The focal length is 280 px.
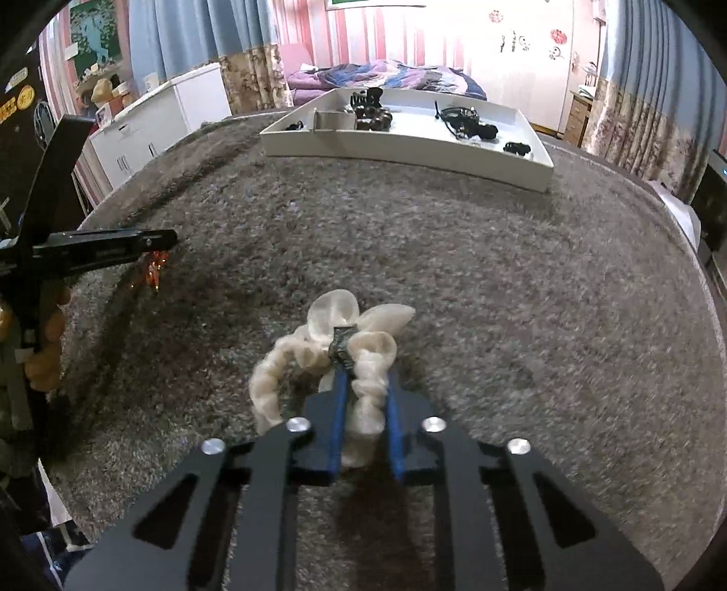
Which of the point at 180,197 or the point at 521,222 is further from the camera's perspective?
the point at 180,197

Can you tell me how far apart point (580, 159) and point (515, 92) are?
334.8cm

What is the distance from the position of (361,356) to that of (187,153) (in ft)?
1.60

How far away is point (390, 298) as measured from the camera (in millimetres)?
164

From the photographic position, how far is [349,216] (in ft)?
0.70

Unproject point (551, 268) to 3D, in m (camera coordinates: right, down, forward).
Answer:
(0.139, -0.022, 0.172)

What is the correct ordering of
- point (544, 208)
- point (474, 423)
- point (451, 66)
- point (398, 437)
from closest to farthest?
point (398, 437), point (474, 423), point (544, 208), point (451, 66)

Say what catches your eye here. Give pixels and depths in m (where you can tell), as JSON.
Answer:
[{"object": "cream scrunchie", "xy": [317, 359], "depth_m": 0.124}, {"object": "carpet", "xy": [406, 201], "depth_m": 0.225}, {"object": "red bracelet", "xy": [154, 268]}]

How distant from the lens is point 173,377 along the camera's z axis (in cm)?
13.6

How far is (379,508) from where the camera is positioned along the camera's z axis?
0.10 metres

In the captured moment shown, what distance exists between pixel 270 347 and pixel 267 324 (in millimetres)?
15

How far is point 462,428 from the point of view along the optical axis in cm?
11.6

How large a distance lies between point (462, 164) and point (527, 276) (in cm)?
14.3

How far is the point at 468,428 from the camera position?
116 millimetres

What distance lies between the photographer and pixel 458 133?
306 mm

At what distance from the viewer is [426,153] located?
0.820ft

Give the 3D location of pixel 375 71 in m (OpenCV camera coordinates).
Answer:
(0.107, -2.079, 1.930)

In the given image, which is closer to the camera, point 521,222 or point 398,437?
point 398,437
